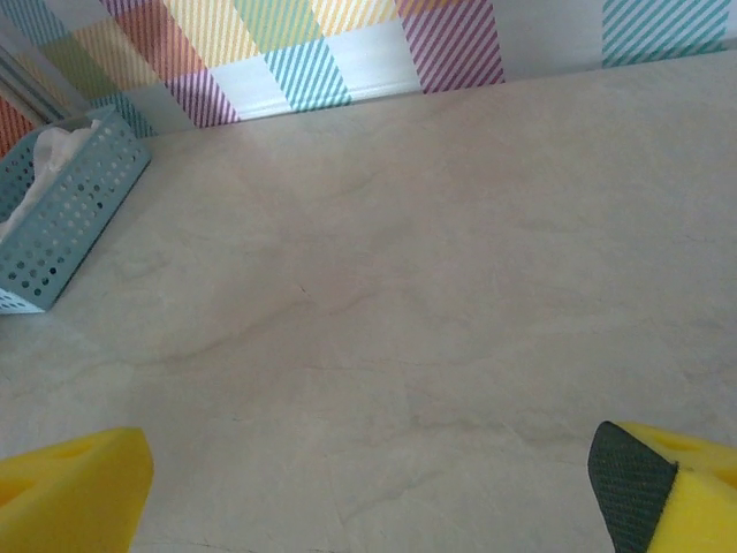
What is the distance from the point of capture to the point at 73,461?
75mm

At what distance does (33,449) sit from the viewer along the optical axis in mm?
405

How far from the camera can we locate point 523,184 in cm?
35.4

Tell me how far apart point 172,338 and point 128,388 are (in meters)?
0.06

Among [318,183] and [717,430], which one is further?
[318,183]

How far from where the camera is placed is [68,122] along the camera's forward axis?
2.096 ft

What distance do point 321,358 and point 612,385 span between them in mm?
187

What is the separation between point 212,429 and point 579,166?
0.34 m

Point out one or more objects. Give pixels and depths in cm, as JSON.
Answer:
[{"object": "basket", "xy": [58, 230], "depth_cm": 51.9}, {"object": "t-shirt", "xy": [52, 151], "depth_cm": 56.5}]

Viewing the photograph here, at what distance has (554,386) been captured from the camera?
10.12 inches

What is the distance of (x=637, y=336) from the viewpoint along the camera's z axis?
255mm

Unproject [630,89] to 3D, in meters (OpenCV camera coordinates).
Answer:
(0.220, -0.156, 0.369)

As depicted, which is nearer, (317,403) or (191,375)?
(317,403)

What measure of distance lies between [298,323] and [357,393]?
0.08 metres

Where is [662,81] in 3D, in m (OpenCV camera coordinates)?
(0.241, -0.159, 0.361)

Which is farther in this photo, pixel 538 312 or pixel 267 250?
pixel 267 250

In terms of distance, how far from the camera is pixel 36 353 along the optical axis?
1.567 feet

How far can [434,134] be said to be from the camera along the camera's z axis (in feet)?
1.42
